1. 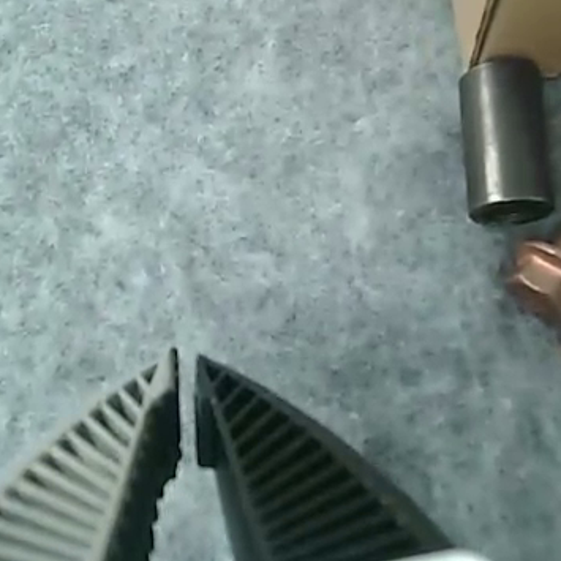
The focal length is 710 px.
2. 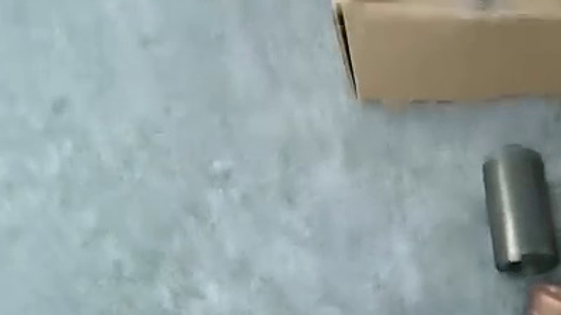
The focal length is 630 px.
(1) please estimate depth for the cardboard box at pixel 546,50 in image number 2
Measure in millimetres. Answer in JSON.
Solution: {"value_mm": 188}
